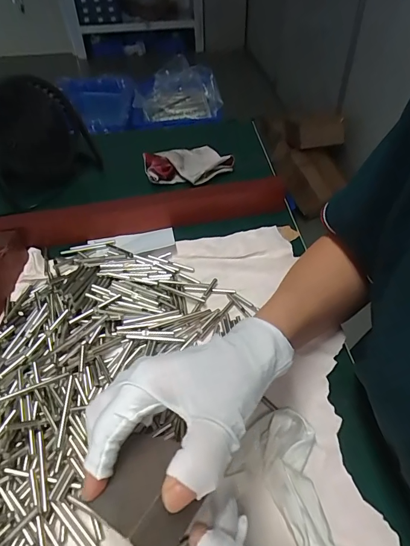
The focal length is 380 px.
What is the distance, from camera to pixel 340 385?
0.31 meters

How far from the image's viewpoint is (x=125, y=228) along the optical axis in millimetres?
451

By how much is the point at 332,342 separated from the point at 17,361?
0.911 feet

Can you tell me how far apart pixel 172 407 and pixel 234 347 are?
2.04 inches

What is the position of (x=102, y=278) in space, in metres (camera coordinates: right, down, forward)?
(-0.106, 0.006, 0.391)

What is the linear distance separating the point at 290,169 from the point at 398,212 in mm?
1397

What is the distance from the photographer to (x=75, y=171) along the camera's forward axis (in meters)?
0.56

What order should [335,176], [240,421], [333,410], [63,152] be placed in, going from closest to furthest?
[240,421] → [333,410] → [63,152] → [335,176]

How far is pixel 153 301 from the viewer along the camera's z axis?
0.37 metres

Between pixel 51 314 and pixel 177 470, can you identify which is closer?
pixel 177 470

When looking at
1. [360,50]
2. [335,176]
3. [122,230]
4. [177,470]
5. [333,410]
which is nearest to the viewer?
[177,470]

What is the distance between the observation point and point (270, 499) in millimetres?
252

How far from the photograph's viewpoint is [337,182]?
1.60m

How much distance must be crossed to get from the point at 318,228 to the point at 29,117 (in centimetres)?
127.8

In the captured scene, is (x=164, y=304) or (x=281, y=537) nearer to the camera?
(x=281, y=537)

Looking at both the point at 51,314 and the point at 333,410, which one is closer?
the point at 333,410

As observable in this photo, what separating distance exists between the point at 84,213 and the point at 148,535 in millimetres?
352

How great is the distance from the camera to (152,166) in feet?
1.69

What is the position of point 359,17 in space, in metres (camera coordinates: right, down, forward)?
(0.534, -0.881, 1.299)

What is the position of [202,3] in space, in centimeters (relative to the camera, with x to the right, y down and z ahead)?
(-1.4, -138.0, 192.5)

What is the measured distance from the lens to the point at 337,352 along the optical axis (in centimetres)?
33.2

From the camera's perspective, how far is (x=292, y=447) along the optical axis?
0.27m

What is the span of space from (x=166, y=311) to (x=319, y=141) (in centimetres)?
141.2
